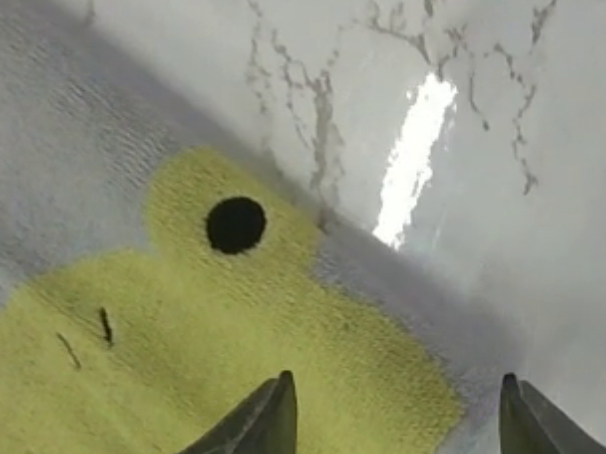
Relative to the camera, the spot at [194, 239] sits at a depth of 7.9 inches.
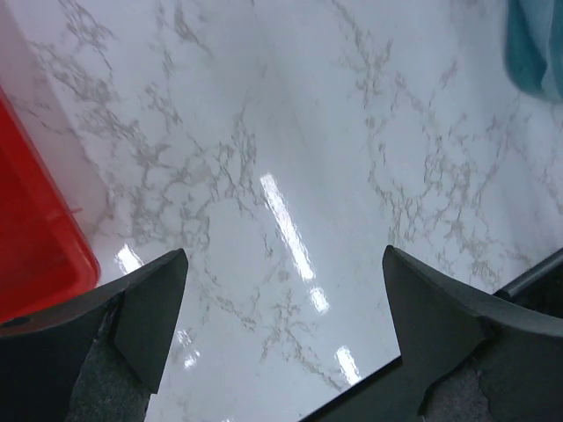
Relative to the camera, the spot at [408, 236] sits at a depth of 16.4 inches.
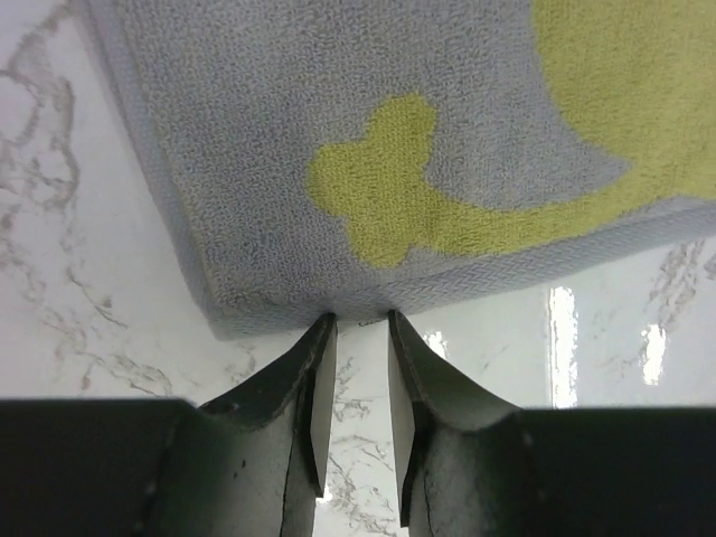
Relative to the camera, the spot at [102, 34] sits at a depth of 4.1 inches.
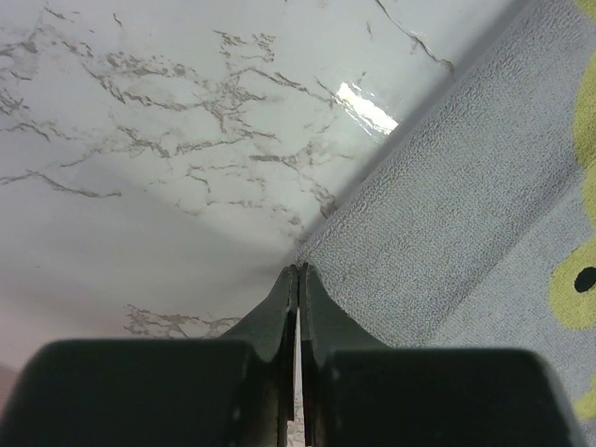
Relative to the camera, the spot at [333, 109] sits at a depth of 5.5 inches.
